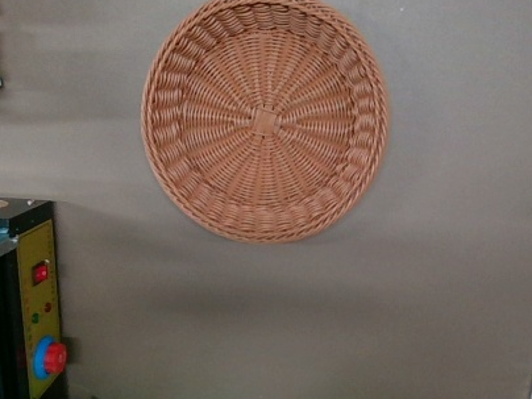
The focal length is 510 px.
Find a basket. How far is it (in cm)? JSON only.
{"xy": [265, 121], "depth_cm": 64.2}
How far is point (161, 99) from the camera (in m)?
0.616
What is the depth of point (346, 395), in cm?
76.1
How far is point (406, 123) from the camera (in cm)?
65.1
